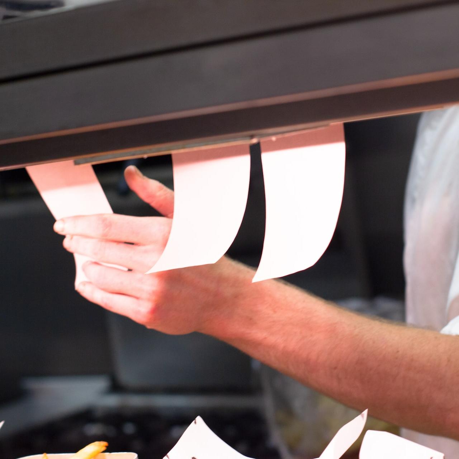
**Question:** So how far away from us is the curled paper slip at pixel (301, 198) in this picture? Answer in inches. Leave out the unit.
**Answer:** 26.9

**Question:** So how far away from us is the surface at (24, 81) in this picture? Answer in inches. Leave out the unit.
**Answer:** 25.3

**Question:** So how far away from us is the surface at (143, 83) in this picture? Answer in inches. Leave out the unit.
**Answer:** 24.8

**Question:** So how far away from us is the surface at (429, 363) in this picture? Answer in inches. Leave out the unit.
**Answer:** 35.2

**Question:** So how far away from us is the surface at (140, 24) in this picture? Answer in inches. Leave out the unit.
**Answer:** 24.3

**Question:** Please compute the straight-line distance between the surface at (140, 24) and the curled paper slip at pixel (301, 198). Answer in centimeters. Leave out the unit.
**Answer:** 20.8

